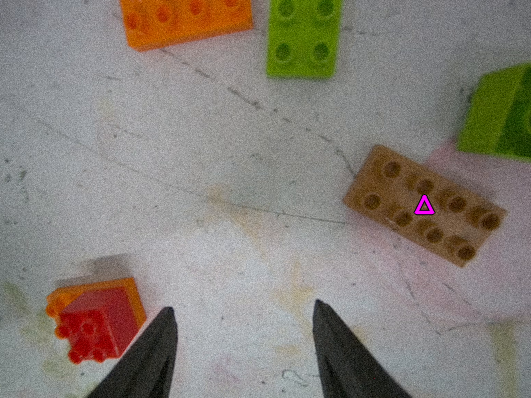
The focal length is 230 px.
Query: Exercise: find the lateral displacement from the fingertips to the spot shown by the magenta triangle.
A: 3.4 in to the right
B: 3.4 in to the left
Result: A
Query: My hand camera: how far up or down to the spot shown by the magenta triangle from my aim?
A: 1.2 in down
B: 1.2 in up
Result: B
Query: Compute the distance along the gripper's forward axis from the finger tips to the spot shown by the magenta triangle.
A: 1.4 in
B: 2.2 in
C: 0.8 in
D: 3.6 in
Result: A
